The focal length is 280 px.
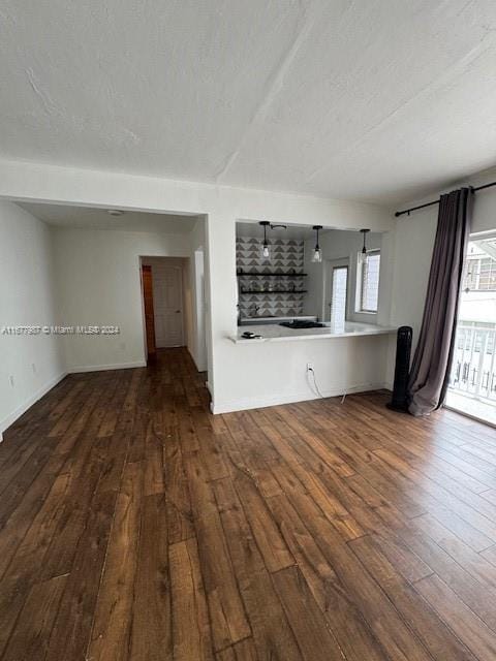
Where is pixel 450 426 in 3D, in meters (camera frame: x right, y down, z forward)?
(2.10, 0.99, 2.87)

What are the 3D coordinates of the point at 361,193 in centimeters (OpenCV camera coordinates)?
(128, -154, 312)

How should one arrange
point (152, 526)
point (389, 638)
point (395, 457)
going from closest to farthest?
point (389, 638), point (152, 526), point (395, 457)

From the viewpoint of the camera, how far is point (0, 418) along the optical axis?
2.74 metres

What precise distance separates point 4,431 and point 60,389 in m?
1.27

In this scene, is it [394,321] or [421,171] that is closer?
[421,171]

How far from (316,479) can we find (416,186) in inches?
120

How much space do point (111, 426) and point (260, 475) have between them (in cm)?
175

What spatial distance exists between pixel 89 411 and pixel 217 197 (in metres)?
2.85

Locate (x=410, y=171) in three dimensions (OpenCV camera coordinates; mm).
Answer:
(1500, -1462, 2547)

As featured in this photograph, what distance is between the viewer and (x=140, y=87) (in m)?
1.45

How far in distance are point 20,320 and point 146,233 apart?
2476mm

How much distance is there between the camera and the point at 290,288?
6.27 metres

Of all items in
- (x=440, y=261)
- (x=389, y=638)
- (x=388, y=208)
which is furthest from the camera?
(x=388, y=208)

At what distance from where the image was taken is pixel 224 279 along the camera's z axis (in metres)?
3.01

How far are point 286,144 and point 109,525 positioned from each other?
2795 millimetres

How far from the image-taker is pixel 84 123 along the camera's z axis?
1.76m

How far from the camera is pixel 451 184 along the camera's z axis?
9.45 feet

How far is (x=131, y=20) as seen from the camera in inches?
43.0

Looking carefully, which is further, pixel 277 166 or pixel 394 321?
pixel 394 321

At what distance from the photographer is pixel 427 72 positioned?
1364mm

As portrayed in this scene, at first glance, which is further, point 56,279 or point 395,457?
point 56,279

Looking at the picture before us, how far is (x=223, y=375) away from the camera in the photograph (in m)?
3.16
